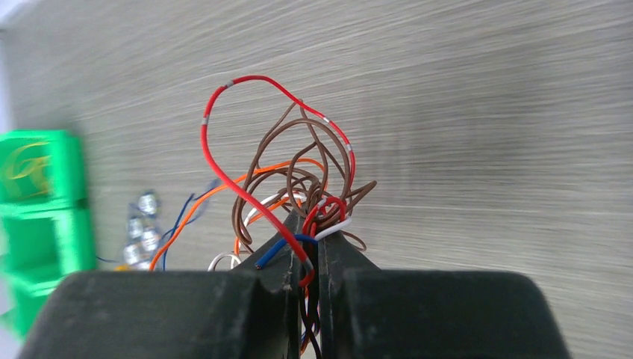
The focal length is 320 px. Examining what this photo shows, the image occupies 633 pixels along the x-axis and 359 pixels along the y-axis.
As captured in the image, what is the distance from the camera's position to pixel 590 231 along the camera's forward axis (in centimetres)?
17.5

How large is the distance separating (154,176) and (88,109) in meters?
0.199

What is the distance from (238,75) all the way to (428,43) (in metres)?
0.179

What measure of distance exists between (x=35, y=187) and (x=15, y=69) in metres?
0.271

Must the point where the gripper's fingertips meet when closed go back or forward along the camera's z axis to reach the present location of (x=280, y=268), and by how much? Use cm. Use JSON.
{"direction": "back", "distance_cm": 6.8}

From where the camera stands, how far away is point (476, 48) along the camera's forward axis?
195mm

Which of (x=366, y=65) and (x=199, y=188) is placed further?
(x=199, y=188)

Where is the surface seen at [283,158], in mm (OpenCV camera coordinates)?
(-31, -19, 289)

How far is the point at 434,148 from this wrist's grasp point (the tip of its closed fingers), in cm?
11.2

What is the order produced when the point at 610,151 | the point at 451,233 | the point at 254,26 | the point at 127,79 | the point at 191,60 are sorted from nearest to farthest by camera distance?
1. the point at 610,151
2. the point at 451,233
3. the point at 254,26
4. the point at 191,60
5. the point at 127,79

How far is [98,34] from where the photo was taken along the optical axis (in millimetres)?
451

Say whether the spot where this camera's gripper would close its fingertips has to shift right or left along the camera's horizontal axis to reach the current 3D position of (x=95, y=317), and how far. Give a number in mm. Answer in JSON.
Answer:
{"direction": "left", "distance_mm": 19}

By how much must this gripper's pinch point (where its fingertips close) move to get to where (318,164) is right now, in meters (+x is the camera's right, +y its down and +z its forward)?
(0.003, -0.029, 0.108)

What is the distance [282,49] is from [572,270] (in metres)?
0.258

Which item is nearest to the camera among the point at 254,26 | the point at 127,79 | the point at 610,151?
the point at 610,151

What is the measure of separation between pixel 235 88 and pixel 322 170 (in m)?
0.129

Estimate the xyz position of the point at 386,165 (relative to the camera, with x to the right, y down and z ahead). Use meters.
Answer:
(0.050, -0.011, 0.237)

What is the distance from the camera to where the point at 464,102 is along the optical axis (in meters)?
0.203

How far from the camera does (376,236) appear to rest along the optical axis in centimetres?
24.8

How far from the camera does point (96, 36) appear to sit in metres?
0.455

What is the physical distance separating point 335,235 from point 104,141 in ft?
1.639

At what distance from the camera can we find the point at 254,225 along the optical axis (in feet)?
1.042

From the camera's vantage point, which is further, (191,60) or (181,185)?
(181,185)

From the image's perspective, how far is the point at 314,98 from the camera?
0.265 m

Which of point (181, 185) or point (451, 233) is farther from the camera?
point (181, 185)

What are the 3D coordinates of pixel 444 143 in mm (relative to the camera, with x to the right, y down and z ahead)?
(83, -24, 212)

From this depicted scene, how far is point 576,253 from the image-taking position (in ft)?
0.590
